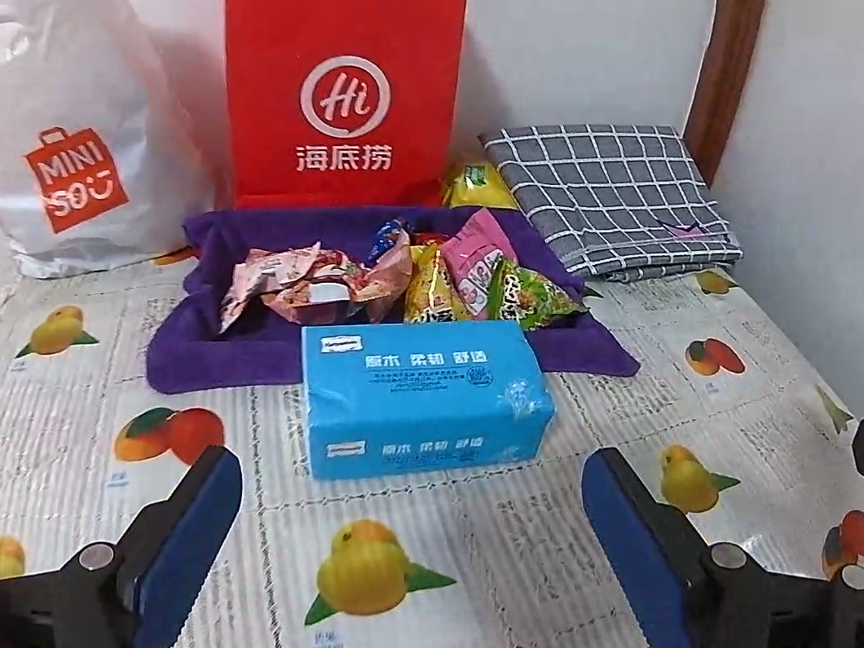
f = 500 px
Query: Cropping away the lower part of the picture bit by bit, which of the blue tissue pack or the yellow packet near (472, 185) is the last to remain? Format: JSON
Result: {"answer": "the yellow packet"}
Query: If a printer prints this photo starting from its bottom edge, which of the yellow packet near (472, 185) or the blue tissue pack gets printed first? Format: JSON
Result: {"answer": "the blue tissue pack"}
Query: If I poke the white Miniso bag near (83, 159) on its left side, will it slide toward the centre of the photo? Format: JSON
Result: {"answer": "yes"}
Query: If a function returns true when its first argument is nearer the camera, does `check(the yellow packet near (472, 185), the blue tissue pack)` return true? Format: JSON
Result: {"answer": "no"}
